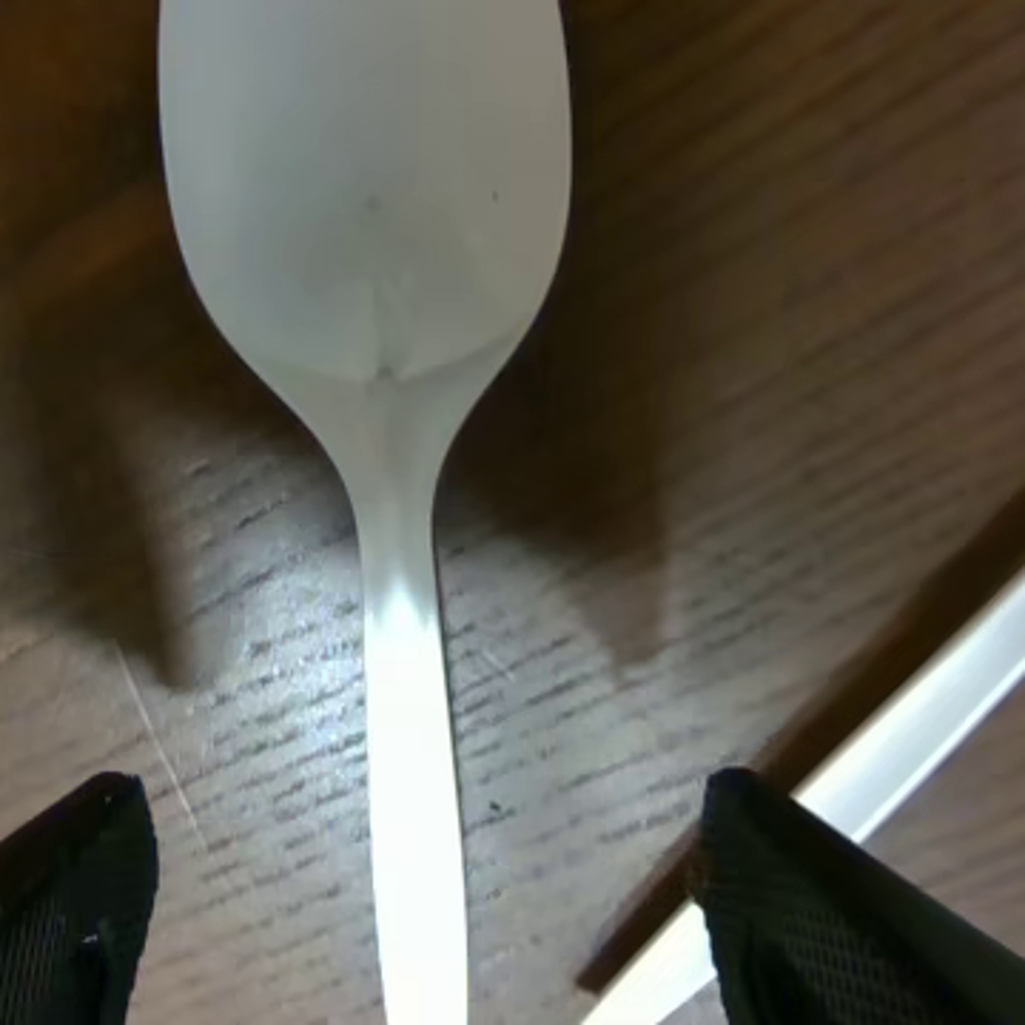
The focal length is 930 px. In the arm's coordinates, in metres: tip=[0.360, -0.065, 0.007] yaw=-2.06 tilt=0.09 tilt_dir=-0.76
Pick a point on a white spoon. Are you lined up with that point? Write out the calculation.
White spoon: pixel (368, 197)
Going straight down, the gripper lands at: (406, 745)
Offset right in the image ≈ -0.004 m
Offset up in the image ≈ 0.063 m
Image right, in the arm's axes = (cos(yaw), sin(yaw)) = (cos(-2.06), sin(-2.06)) = (-0.470, -0.883)
Image up, in the arm's axes = (-sin(yaw), cos(yaw)) = (0.883, -0.470)
Move = offset right · image right + offset up · image up = -0.004 · (-0.470, -0.883) + 0.063 · (0.883, -0.470) = (0.058, -0.026) m
Goal = tip + move = (0.360, -0.065) + (0.058, -0.026) = (0.418, -0.091) m
Distance to move = √(0.058² + (-0.026)²) = 0.064 m
Lined up (within 0.02 m)? 0.064 ≥ 0.02, so no
